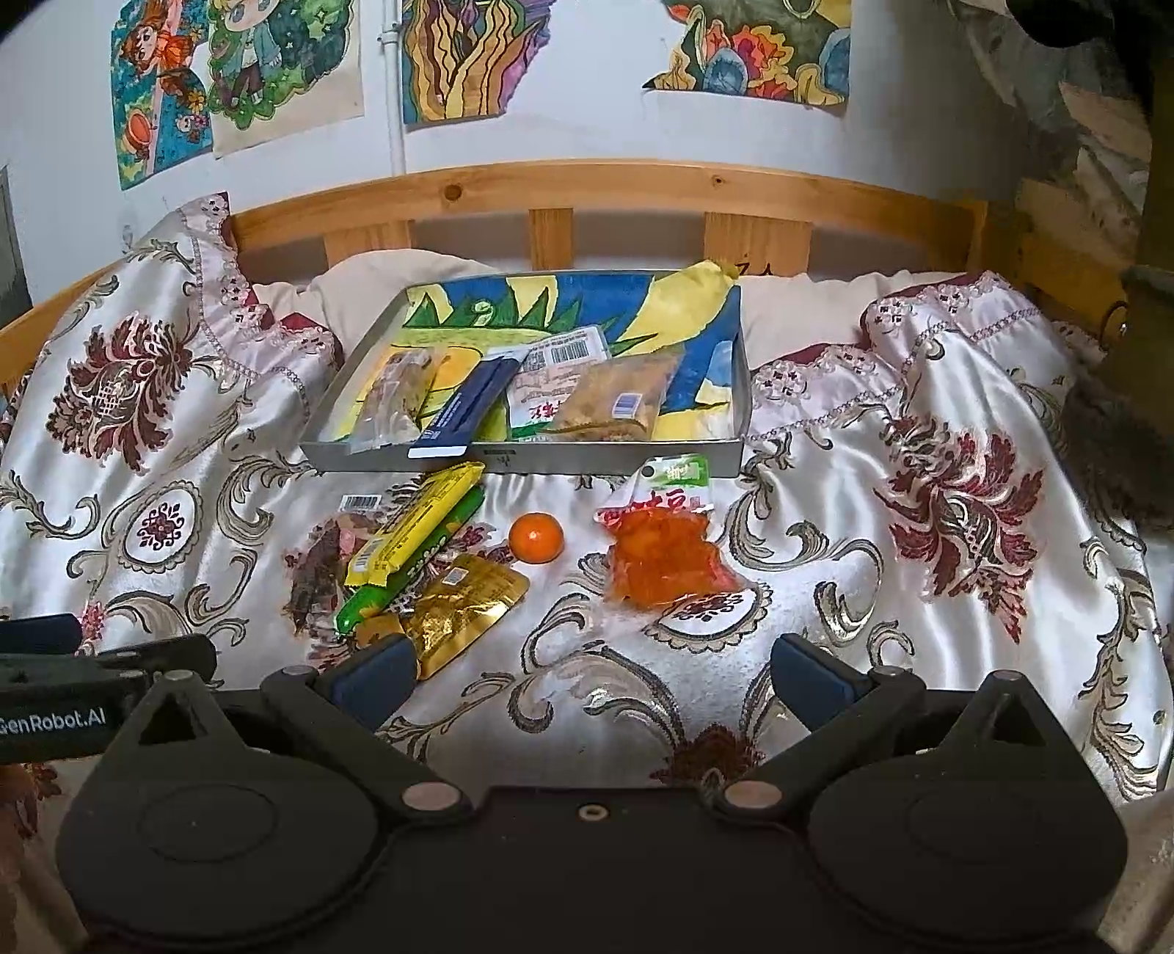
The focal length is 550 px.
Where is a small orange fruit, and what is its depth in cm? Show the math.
Position in the image: (537, 537)
Edge pixels: (508, 538), (564, 538)
Span in the image = 564 − 508 = 56 px
Physical span ≈ 3.5 cm
Distance = focal length × physical span ÷ span in the image = 550 × 3.5 ÷ 56 = 34.4 cm
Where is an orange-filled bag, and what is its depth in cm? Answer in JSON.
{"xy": [664, 561], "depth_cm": 30.0}
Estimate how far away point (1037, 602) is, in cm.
24.4
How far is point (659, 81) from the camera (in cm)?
47.9
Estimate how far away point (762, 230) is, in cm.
52.0
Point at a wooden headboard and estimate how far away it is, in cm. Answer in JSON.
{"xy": [587, 191], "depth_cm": 51.5}
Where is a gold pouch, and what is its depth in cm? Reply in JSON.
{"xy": [461, 609], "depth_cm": 30.2}
